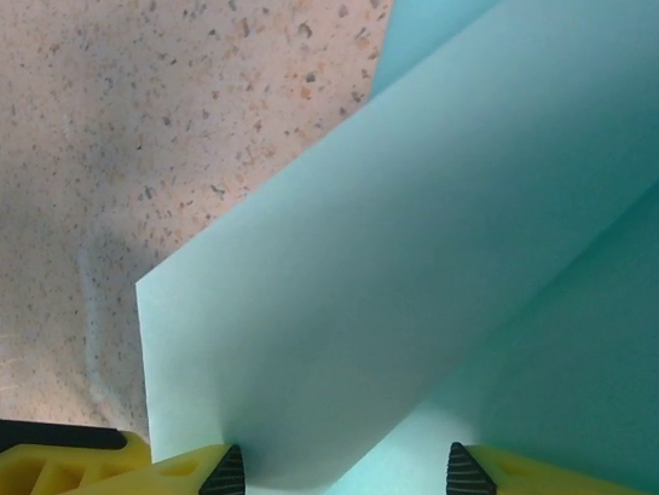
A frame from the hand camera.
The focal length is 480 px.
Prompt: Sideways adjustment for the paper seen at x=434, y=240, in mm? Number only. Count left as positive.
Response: -13

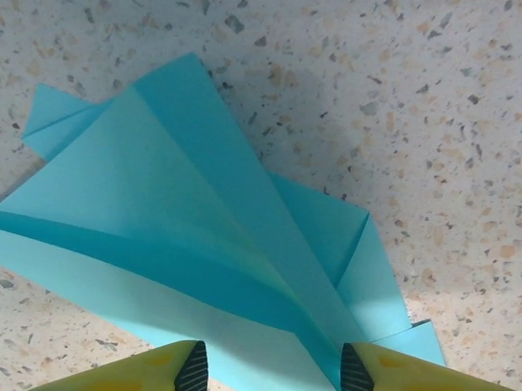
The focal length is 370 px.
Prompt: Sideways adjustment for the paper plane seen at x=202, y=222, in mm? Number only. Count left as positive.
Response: 20

